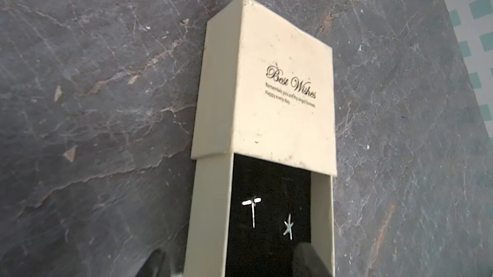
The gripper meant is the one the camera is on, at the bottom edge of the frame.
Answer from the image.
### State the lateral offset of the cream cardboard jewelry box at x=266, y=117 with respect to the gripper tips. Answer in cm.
1.8 centimeters to the right.

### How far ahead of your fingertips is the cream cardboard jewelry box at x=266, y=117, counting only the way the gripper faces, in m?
0.064 meters.

